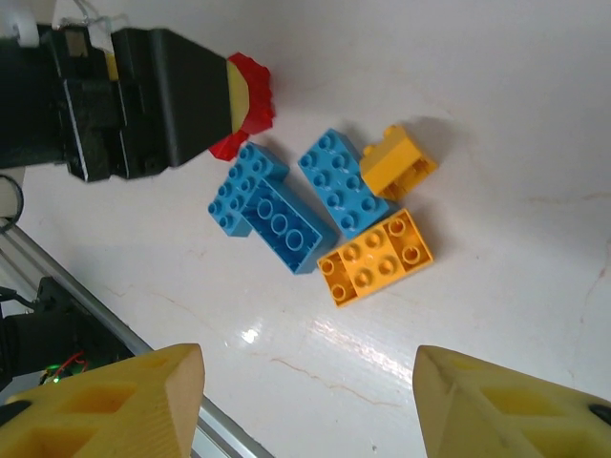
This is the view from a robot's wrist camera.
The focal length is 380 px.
The axial distance from the jaws to the orange brick at (376, 256) is 109 millimeters.
With the gripper as reference, the orange brick at (376, 256) sits to the right.
